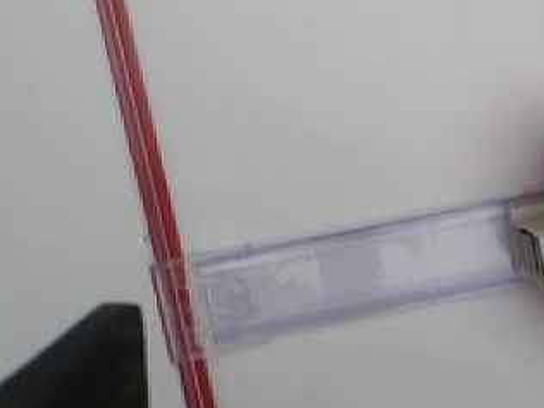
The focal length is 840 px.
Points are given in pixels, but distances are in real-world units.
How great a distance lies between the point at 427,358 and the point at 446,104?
97 millimetres

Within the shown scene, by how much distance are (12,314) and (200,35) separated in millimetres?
127

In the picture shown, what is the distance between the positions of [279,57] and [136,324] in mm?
203

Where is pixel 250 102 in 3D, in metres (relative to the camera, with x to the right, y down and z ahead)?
(-0.008, -0.037, 0.310)

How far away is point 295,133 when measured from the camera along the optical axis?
310 millimetres

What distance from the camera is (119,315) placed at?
0.114 metres

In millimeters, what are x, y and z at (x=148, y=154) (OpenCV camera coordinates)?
(-45, -19, 316)

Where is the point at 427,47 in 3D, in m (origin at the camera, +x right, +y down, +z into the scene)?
(0.057, -0.057, 0.301)

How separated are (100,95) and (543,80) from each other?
16.2cm

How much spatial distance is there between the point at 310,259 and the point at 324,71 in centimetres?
7.0

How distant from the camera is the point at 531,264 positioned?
0.950 ft

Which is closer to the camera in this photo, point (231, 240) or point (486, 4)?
point (486, 4)

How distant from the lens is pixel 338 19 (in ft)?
0.992

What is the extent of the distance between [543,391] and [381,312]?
2.72 inches

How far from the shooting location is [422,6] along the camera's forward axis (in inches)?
11.77

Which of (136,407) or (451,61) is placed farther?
(451,61)

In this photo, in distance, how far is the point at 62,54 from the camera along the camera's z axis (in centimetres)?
31.3

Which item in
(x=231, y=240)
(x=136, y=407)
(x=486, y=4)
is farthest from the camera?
(x=231, y=240)

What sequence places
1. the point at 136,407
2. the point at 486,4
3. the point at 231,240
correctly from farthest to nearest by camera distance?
the point at 231,240 > the point at 486,4 > the point at 136,407

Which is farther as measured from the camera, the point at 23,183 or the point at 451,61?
the point at 23,183

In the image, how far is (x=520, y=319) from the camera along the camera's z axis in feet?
1.033

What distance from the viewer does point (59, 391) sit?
0.094 metres

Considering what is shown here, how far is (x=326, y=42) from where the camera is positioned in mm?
304
